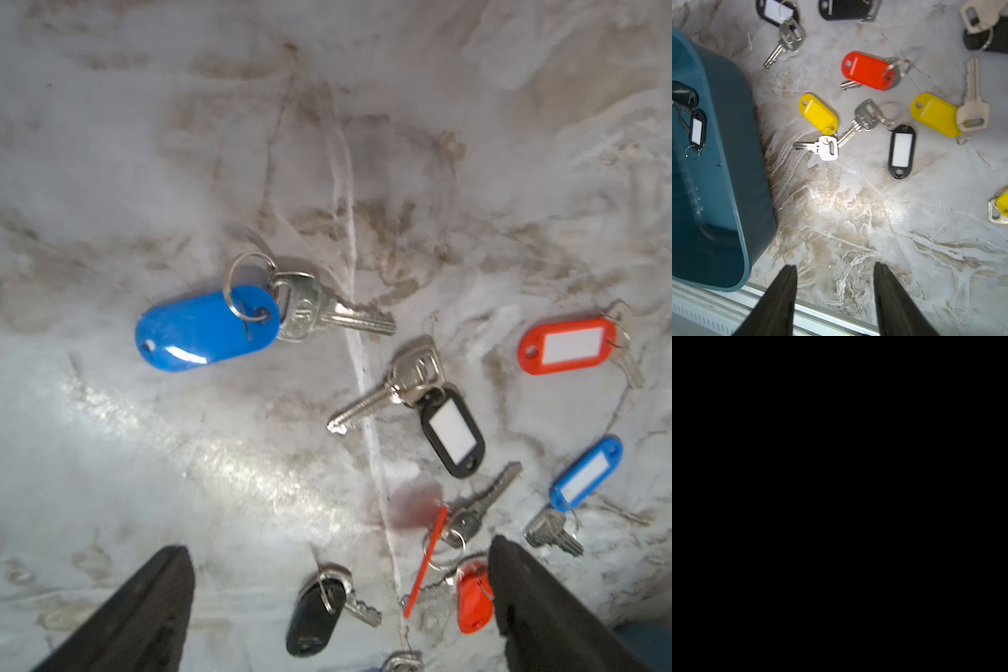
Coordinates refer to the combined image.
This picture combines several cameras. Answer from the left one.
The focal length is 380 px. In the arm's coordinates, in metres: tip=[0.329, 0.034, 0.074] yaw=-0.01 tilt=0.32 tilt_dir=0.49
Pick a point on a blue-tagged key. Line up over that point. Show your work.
Blue-tagged key: at (206, 329)
Where the gripper would land: (298, 430)
Error right in the picture ≈ -0.030 m
Error up in the picture ≈ 0.045 m
Picture right, in the arm's axes = (cos(yaw), sin(yaw)) = (cos(-0.01), sin(-0.01)) = (1.000, -0.010)
Picture up, in the arm's axes = (-sin(yaw), cos(yaw)) = (0.010, 1.000)
Move = error right × picture right + error up × picture up = -0.030 × (1.000, -0.010) + 0.045 × (0.010, 1.000) = (-0.030, 0.045) m
Goal = tip + move = (0.329, 0.034) + (-0.030, 0.045) = (0.299, 0.079) m
Length of the move = √((-0.030)² + 0.045²) = 0.054 m
Already lined up (within 0.02 m)? 0.054 ≥ 0.02, so no
